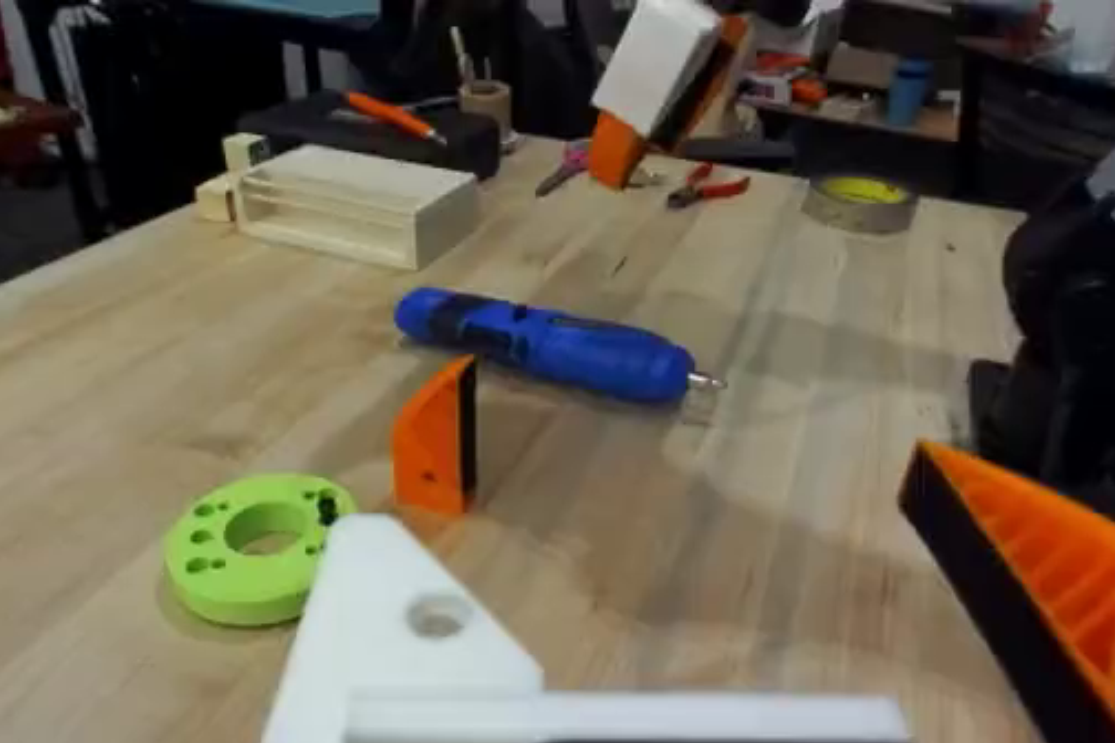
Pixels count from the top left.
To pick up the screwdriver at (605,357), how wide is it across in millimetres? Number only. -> 41
